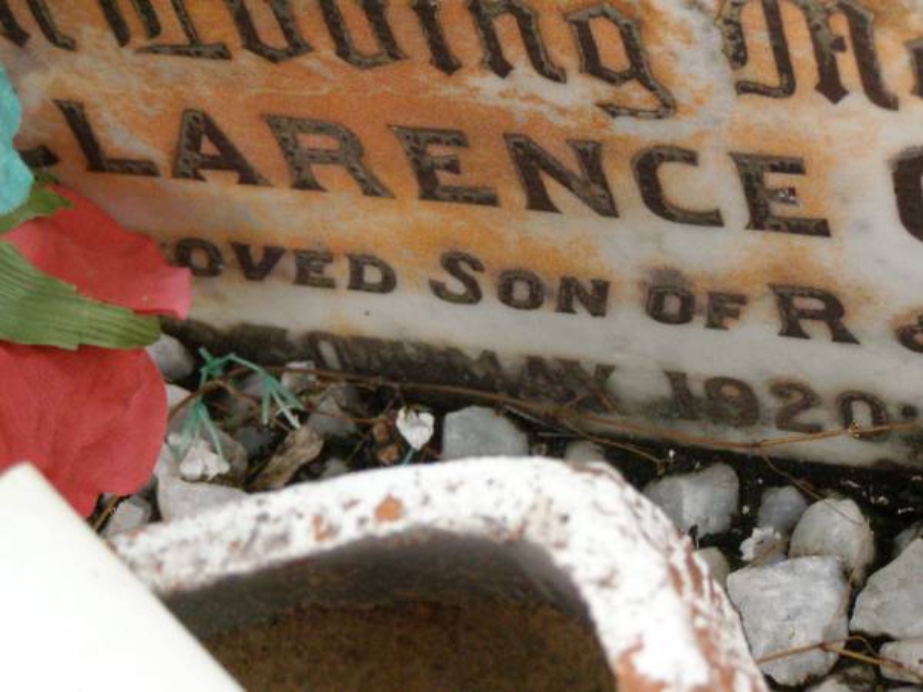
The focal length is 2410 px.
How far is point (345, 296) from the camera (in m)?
0.663
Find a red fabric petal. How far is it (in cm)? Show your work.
Pixel: (103, 259)
Endpoints: (23, 223), (189, 302)
Apparent span = √((189 - 23)² + (302 - 223)²) = 184 px
True span ≈ 4.8 cm
Depth = focal length · true span / apparent span = 2410 · 4.8 / 184 = 62.9 cm
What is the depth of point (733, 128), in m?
0.571
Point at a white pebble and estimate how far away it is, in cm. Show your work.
Pixel: (793, 614)
Endpoints: (785, 562), (802, 683)
Apparent span = √((802 - 785)² + (683 - 562)²) = 122 px
True span ≈ 3.3 cm
Depth = focal length · true span / apparent span = 2410 · 3.3 / 122 = 65.2 cm
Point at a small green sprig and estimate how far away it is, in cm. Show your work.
Pixel: (203, 415)
Endpoints: (171, 445), (280, 383)
Apparent span = √((280 - 171)² + (445 - 383)²) = 125 px
True span ≈ 3.6 cm
Depth = focal length · true span / apparent span = 2410 · 3.6 / 125 = 69.4 cm
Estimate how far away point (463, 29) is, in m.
0.566
